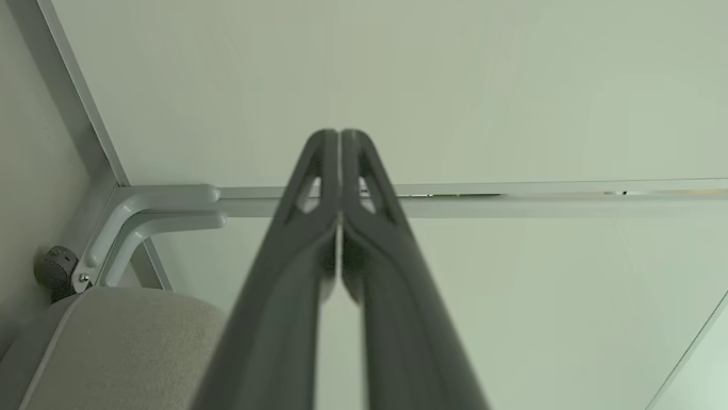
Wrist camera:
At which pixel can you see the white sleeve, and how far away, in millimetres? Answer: I don't see the white sleeve anywhere in the frame.
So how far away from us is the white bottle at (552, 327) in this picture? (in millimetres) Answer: I can't find the white bottle in this picture.
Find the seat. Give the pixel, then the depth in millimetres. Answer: (111, 391), 573 mm
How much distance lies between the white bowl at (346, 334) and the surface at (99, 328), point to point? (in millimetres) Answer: The camera can't see the white bowl from here.
